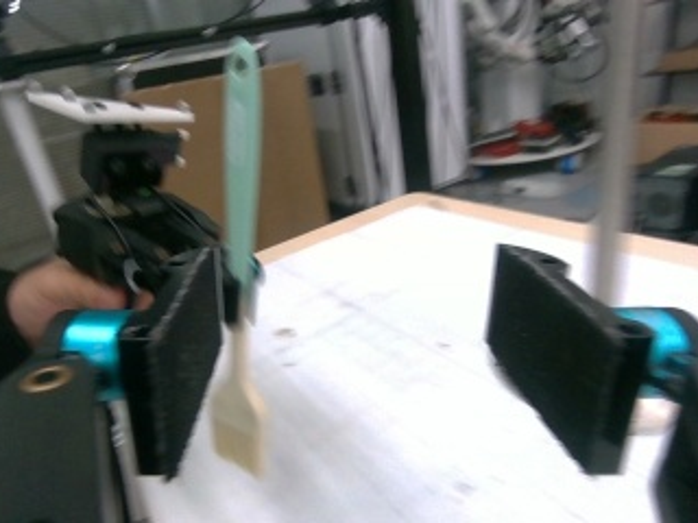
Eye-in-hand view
the surface at (x=35, y=66) depth (from camera): 97.2 cm
the surface at (x=127, y=253) depth (from camera): 23.7 cm
more remote of the surface at (x=374, y=33) and the surface at (x=103, y=373): the surface at (x=374, y=33)
measured depth of the surface at (x=408, y=251): 60.9 cm
